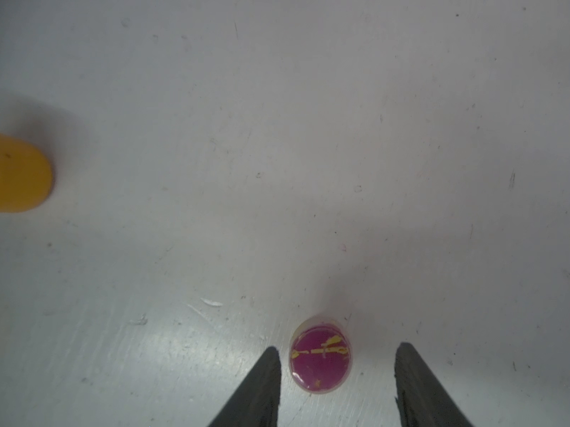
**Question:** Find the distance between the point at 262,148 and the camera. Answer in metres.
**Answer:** approximately 0.141 m

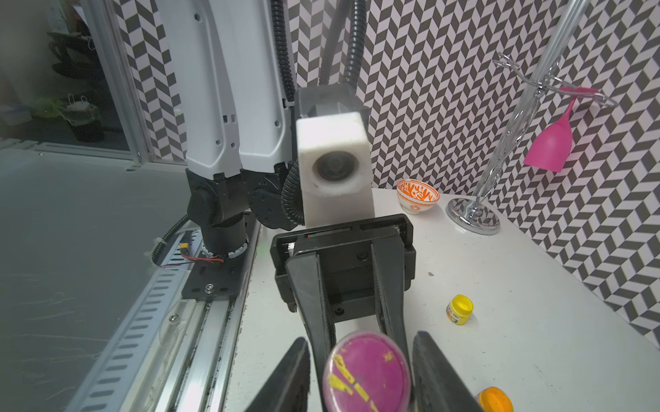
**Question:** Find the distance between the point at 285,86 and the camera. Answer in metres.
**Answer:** approximately 0.219 m

